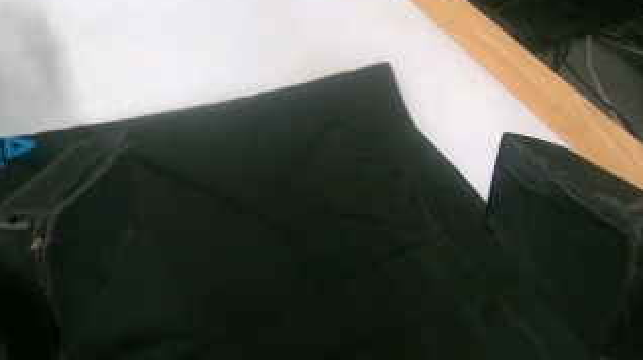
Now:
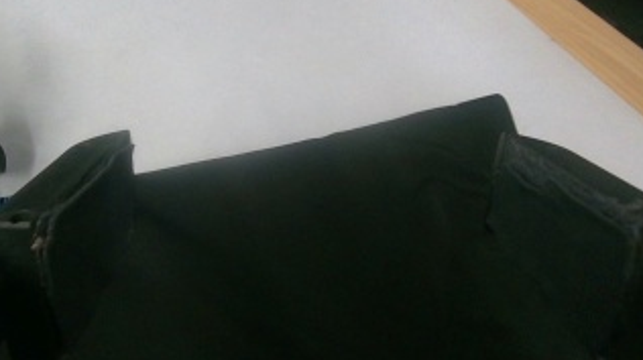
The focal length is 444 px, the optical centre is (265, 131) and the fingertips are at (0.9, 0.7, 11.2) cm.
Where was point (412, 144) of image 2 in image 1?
[320, 99]
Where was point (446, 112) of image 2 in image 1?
[346, 77]
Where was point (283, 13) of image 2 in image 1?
[223, 4]
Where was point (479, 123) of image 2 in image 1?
[372, 84]
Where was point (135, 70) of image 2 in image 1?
[103, 47]
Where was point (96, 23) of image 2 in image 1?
[70, 12]
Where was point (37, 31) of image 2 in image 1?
[19, 18]
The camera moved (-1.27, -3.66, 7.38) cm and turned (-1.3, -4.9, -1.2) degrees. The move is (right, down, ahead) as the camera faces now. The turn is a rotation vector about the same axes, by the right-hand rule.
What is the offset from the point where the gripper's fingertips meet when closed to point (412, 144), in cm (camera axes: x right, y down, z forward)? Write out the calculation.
Same point in image 1: (320, 99)
Lens distortion: small
Without the rotation = (320, 99) rotated by (1.3, 4.9, 1.2) degrees = (360, 90)
Parallax in y = 90 - 144 = -54 px
Pixels from centre = 90 - 131 = -41 px
Depth = (focal length * move down - pixels from centre * move ahead) / parallax = (444 * (-3.66) - (-41) * 7.38) / (-54) = (-1625.04 - (-302.58)) / (-54) = -1322.46 / (-54) = 24.5 cm
Right of the camera = (x - centre x) * depth / focal length = (412 - 265) * 24.5 / 444 = 8.1 cm
Down from the camera = (y - centre y) * depth / focal length = (144 - 131) * 24.5 / 444 = 0.7 cm
Offset = (right, down, depth) - fingertips = (8.1, 0.7, 24.5) - (0.9, 0.7, 11.2) = (7.2, 0.0, 13.3) cm
Between the fingers? no
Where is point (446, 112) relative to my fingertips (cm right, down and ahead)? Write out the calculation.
Same point in image 1: (346, 77)
Lens distortion: small
Without the rotation = (346, 77) rotated by (1.3, 4.9, 1.2) degrees = (388, 68)
Parallax in x = 388 - 446 = -58 px
Pixels from centre = 388 - 265 = 123 px
Depth = (focal length * move right - pixels from centre * move ahead) / parallax = (444 * (-1.27) - 123 * 7.38) / (-58) = (-563.88 - 907.74) / (-58) = -1471.62 / (-58) = 25.4 cm
Right of the camera = (x - centre x) * depth / focal length = (446 - 265) * 25.4 / 444 = 10.4 cm
Down from the camera = (y - centre y) * depth / focal length = (112 - 131) * 25.4 / 444 = -1.1 cm
Offset = (right, down, depth) - fingertips = (10.4, -1.1, 25.4) - (0.9, 0.7, 11.2) = (9.5, -1.8, 14.2) cm
Between the fingers? no
